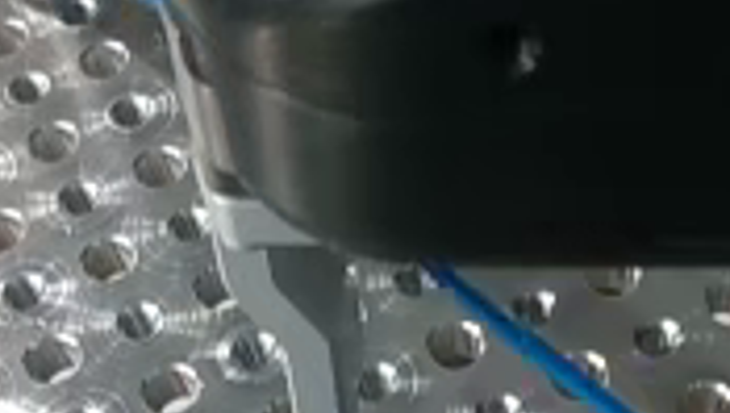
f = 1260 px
Please give distance of the point at 14,81 from the point at 156,160. I need it in centimeters. -> approximately 3.4 centimetres
depth of the point at 536,281
I need it in centimeters. -> approximately 20.3 centimetres
Can you tell how far the point at 385,310 is from the camera (centimeters)? -> approximately 20.2 centimetres
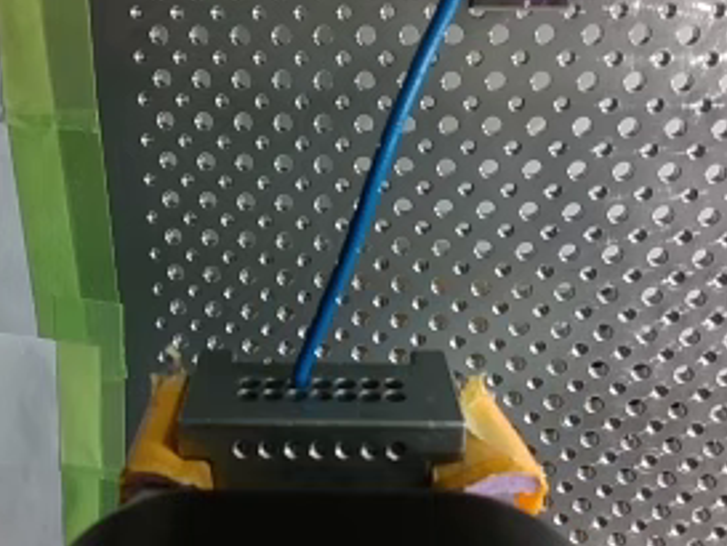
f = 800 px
Please give distance of the point at 366,113 from the perforated table at pixel 648,296. I need it in centimeters. -> approximately 16.3 centimetres
depth of the point at 225,51
I need it in centimeters. -> approximately 38.2 centimetres
Can you tell how far the perforated table at pixel 648,296 is from the camera (centimeters)? -> approximately 39.9 centimetres
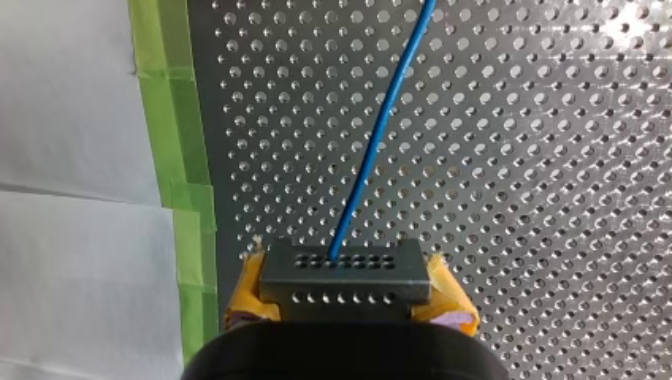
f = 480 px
Please give distance of the point at 219,311 from the point at 189,117. I need it in centimeters. -> approximately 19.6 centimetres
depth of the point at 473,260
I need it in centimeters. -> approximately 42.4 centimetres
Can you tell how far the point at 401,193 is from the camera (centimeters)? -> approximately 41.1 centimetres
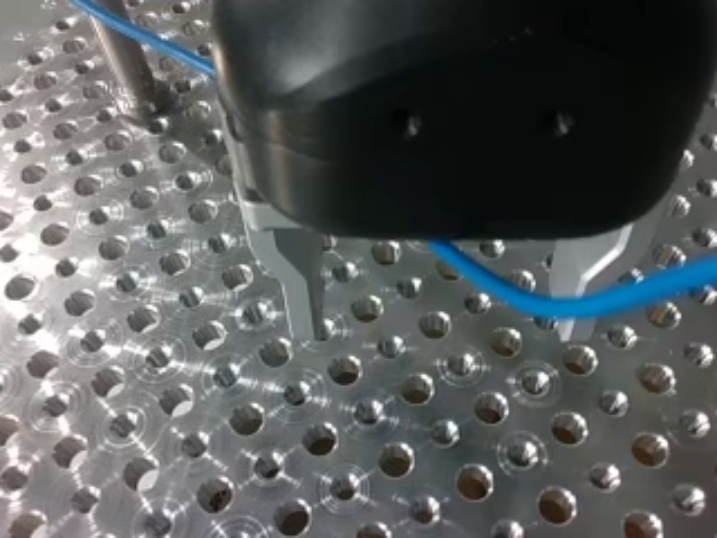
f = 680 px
Please give distance of the point at 231,234 from the plain metal post at pixel 126,61. I need it in centimeters. -> approximately 6.8 centimetres
depth of the plain metal post at pixel 126,61
I need it in centimeters. -> approximately 22.6 centimetres
Can you tell how far the point at 131,119 is from the camera (centimeters)? -> approximately 24.1 centimetres
